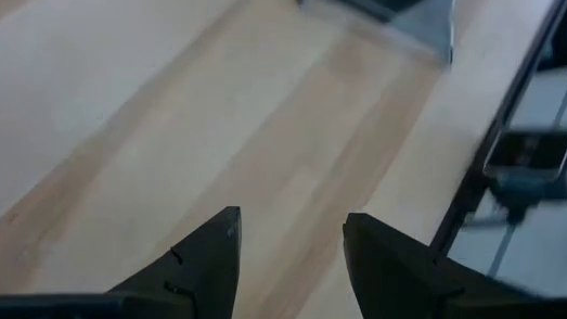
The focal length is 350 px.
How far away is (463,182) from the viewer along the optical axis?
0.278 metres

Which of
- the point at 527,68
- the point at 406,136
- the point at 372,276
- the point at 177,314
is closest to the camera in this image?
the point at 177,314

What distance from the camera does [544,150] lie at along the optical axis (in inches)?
9.86

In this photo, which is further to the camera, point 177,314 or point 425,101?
point 425,101

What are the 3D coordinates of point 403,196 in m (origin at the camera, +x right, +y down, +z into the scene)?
(0.080, 0.025, 0.240)

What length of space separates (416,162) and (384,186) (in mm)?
38

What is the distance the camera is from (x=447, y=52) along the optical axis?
269 millimetres

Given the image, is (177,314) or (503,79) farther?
(503,79)

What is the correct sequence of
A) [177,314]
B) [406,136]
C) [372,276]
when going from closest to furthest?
1. [177,314]
2. [372,276]
3. [406,136]

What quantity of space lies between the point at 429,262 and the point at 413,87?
0.197 metres

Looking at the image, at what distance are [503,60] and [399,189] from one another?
17.7 cm

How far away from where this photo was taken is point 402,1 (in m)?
0.234

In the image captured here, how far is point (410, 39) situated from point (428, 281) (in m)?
0.216

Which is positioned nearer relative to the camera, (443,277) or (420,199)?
(443,277)

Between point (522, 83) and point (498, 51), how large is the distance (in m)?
0.051

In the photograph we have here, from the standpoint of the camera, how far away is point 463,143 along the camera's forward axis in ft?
0.920

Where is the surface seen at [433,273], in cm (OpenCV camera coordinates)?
(2.8, 2.1, 6.7)

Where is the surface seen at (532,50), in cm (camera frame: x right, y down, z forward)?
(24.1, -10.6, 35.2)

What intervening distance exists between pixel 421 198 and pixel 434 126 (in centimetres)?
5.3

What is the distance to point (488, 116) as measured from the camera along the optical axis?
0.302m

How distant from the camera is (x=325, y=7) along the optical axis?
0.201m

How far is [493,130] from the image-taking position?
290 mm

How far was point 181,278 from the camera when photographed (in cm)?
6.2
